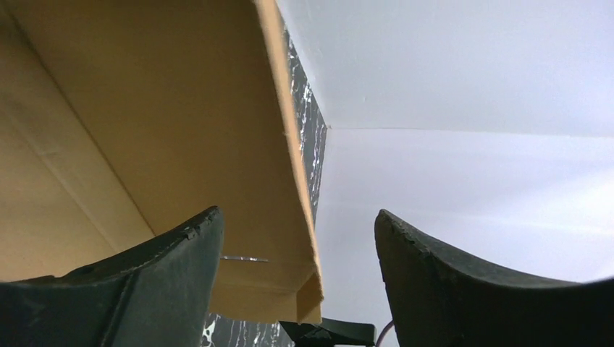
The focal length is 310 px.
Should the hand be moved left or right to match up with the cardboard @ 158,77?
Left
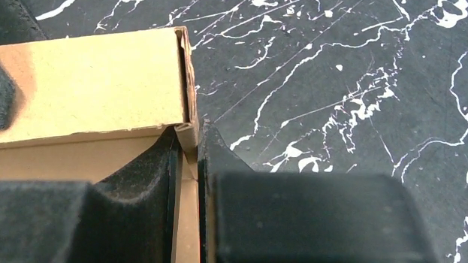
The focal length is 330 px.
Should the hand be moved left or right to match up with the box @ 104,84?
Left
